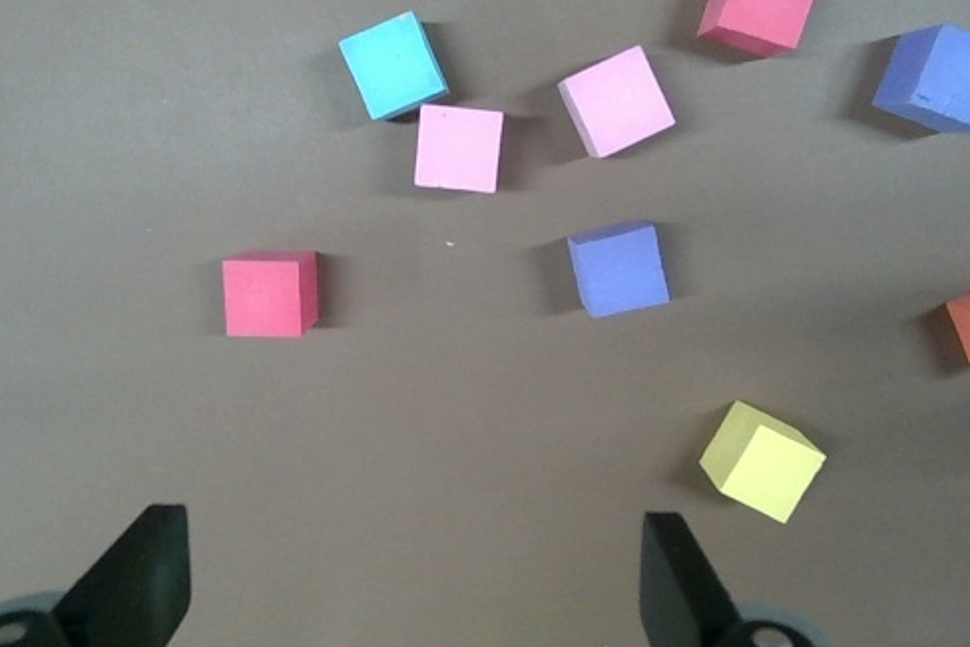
> If the photo is revealed on screen with an upward wipe, which of the teal-blue block at x=389, y=58 or the red block at x=269, y=287 shows up first?
the red block
> As the wrist camera sees it, which direction, left or right, brings the gripper toward contact with the red block at x=269, y=287?
left
